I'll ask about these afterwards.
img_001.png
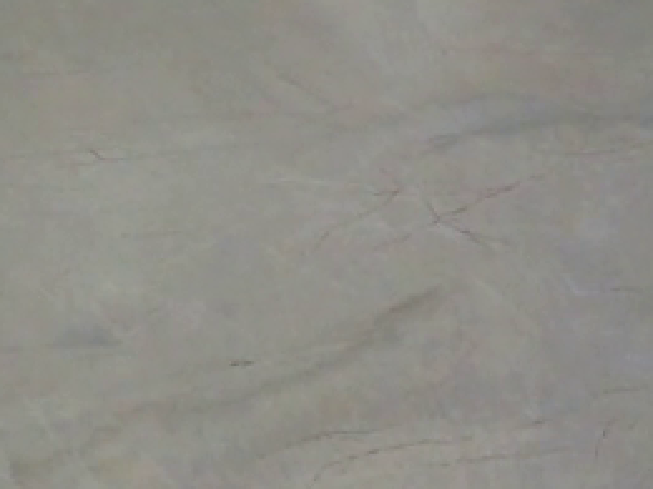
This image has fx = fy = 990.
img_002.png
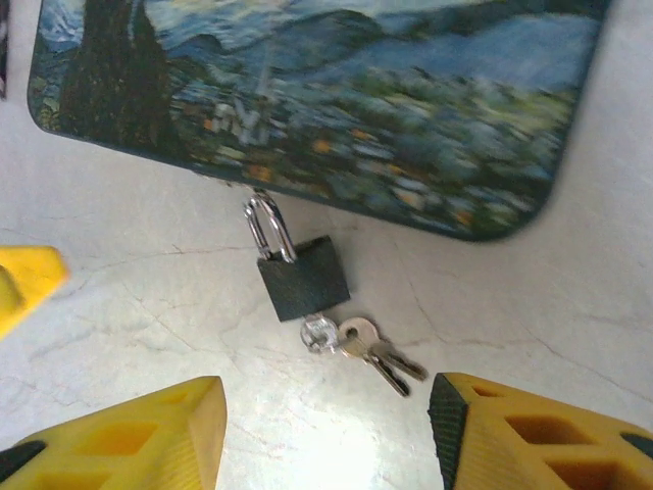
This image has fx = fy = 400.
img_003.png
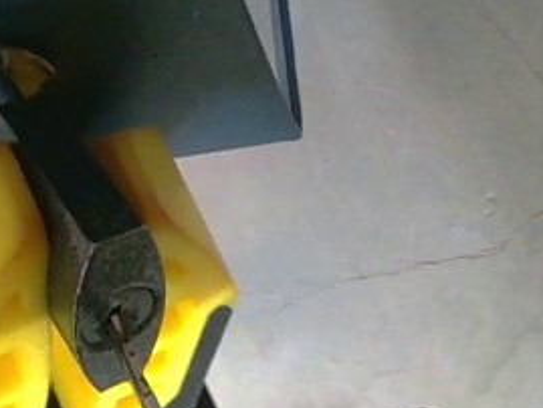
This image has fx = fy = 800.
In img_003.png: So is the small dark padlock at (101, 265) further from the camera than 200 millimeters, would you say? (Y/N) N
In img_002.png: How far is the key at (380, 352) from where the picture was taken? Around 169 millimeters.
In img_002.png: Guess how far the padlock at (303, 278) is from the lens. It's roughly 162 millimeters from the lens.
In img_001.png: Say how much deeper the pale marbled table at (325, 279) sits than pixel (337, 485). That's about 38 millimeters.
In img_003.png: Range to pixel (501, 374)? Close to 185 millimeters.
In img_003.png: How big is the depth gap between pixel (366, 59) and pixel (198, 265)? Just about 86 millimeters.
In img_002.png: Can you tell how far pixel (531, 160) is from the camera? Pixel (531, 160) sits about 81 millimeters away.
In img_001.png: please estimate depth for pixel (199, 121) About 259 millimeters.
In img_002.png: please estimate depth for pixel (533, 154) Maybe 81 millimeters.
